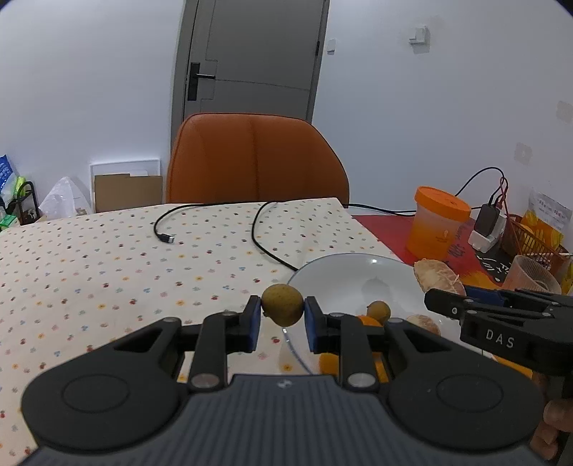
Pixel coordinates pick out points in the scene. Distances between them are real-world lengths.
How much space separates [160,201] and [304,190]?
1.097 meters

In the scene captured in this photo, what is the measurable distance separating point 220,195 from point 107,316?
0.371 metres

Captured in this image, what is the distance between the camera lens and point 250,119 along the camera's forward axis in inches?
23.58

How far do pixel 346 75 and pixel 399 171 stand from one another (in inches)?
25.31

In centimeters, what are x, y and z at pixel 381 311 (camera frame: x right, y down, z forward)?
(9.3, 6.9, 23.6)

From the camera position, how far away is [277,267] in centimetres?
31.6

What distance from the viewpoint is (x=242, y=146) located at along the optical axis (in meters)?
0.574

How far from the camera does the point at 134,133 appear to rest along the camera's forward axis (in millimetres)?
1250

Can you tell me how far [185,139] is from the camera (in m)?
0.468

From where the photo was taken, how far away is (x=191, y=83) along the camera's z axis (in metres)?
1.224

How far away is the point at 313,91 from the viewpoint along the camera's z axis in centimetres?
149.5

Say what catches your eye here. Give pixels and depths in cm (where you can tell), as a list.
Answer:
- black cable (163, 237)
- small round yellow-brown fruit (281, 304): 13.5 cm
- orange chair (256, 161): 61.0 cm
- white plate (332, 267): 28.2 cm
- dotted tablecloth (107, 272): 26.0 cm
- grey door (250, 57): 126.1 cm

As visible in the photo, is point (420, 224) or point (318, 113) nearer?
point (420, 224)

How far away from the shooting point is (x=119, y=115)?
1162 mm

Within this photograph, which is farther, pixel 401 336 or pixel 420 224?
pixel 420 224

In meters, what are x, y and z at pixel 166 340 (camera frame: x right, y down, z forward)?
(-0.039, 0.033, 0.078)

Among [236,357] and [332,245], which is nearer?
[236,357]

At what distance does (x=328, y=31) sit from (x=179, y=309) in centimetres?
171.5
